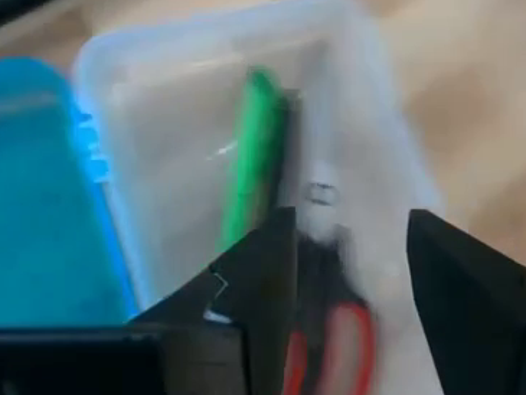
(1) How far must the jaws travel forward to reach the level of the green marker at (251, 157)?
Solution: 4.3 in
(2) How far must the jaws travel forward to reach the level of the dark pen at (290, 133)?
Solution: 4.9 in
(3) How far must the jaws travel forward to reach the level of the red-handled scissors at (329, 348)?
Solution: 3.1 in
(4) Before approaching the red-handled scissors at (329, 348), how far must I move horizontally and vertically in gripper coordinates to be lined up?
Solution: left by 0.1 in, down by 4.4 in
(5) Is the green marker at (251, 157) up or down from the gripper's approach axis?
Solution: down
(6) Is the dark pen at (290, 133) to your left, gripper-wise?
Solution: yes
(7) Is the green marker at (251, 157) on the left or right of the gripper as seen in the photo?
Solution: left
